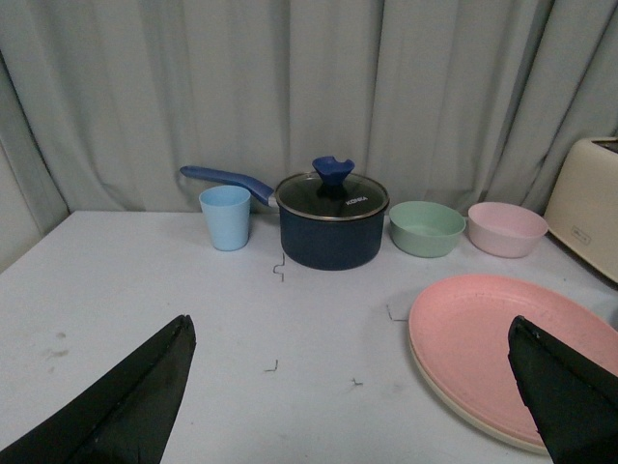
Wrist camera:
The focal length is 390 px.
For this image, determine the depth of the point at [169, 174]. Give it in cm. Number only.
65.2
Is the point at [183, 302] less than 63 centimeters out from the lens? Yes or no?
yes
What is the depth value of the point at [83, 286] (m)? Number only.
0.530
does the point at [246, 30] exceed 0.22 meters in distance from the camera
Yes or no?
yes
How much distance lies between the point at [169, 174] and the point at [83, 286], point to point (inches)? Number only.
8.9
